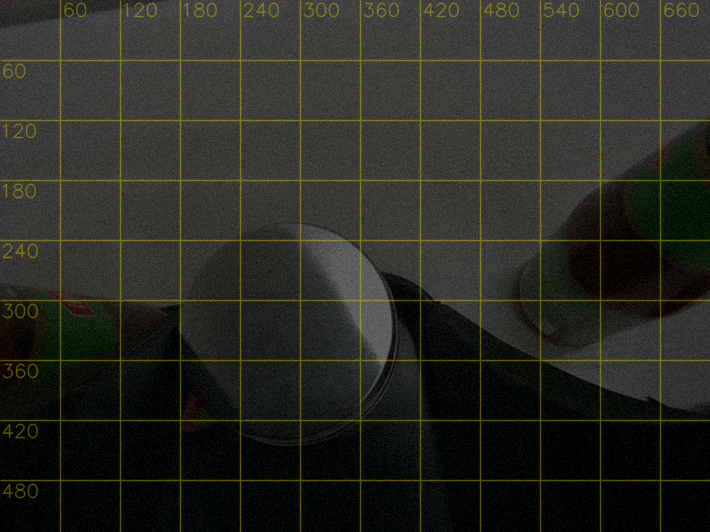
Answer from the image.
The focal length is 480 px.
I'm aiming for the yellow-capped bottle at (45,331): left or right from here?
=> Left.
